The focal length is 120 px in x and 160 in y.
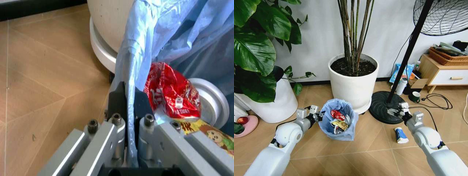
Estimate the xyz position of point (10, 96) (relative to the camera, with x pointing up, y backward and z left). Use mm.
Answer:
(-21, -429, 386)

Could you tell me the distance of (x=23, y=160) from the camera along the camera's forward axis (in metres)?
0.355

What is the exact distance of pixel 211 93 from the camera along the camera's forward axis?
196mm

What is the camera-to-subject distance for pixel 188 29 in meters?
0.179

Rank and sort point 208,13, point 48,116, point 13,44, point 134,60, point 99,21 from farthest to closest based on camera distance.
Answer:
1. point 13,44
2. point 48,116
3. point 99,21
4. point 208,13
5. point 134,60

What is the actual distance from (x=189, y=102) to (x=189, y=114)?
0.015m

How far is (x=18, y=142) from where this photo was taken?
0.373 metres

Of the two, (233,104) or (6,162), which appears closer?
(233,104)

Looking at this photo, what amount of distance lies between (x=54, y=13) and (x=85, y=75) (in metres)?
0.360

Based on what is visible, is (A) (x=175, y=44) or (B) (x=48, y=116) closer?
(A) (x=175, y=44)

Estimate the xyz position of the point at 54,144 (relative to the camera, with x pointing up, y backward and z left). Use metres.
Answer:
(-0.136, -0.382, 0.199)

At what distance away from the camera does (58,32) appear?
0.580 metres

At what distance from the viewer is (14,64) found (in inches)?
18.96

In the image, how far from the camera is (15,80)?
1.496ft

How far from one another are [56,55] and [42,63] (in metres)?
0.061

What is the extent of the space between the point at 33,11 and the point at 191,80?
737 mm

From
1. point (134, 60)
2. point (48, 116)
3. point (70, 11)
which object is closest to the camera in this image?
point (134, 60)

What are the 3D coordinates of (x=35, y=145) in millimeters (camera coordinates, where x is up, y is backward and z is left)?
(-137, -374, 255)

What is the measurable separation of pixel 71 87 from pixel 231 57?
17.95 inches

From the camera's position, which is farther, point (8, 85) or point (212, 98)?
point (8, 85)

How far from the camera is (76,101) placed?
44.7 cm

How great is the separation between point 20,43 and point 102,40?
392 mm

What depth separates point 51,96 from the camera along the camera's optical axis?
1.458ft
